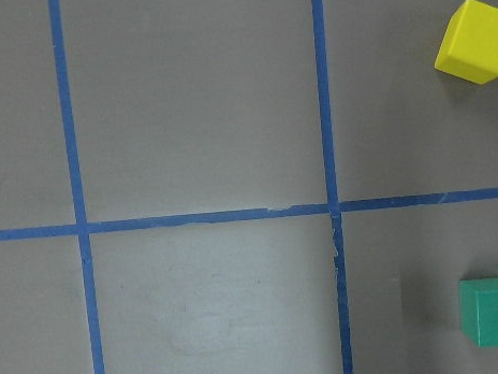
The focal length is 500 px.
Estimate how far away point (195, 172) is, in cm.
47.1
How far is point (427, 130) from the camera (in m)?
0.468
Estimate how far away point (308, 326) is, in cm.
48.3
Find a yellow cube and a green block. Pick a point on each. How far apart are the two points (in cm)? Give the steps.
Yellow cube: pixel (481, 33), depth ≈ 41.2 cm
Green block: pixel (495, 304), depth ≈ 43.1 cm
Difference in the image plane ≈ 22.9 cm
Depth difference = 43.1 - 41.2 = 1.9 cm
Straight-line distance = √(difference in the image plane² + depth difference²) = √(22.9² + 1.9²) = 23.0 cm
